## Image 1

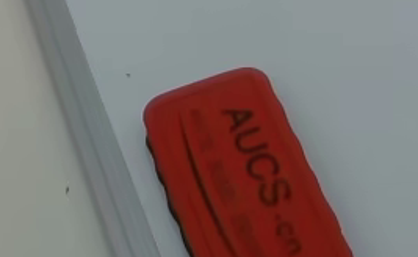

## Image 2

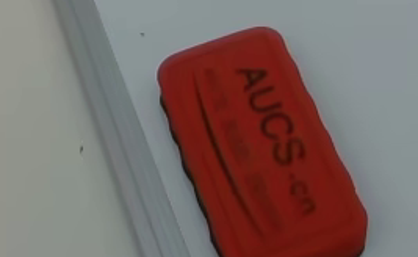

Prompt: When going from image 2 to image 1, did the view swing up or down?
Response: up

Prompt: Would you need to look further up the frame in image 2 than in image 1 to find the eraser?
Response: yes

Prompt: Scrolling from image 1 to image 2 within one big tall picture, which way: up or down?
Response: down

